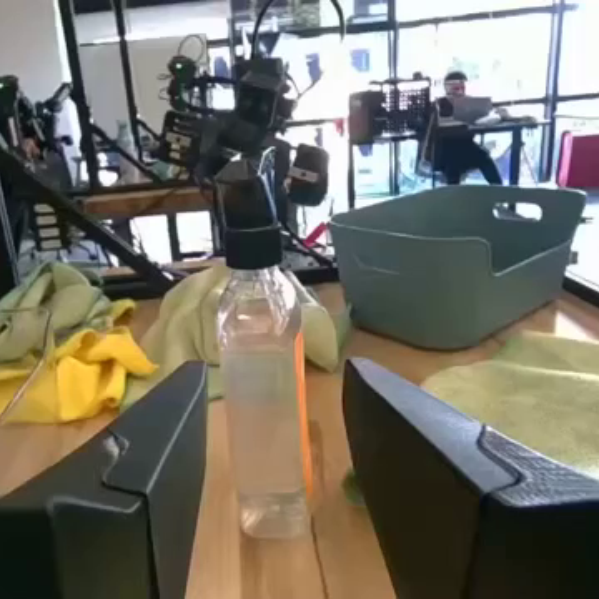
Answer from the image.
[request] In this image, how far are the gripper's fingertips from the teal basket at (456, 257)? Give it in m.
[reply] 0.429 m
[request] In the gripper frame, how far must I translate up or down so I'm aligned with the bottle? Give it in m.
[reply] 0.091 m down
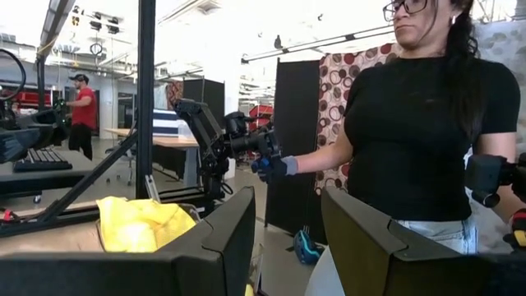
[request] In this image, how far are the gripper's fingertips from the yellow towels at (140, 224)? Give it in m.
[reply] 0.354 m
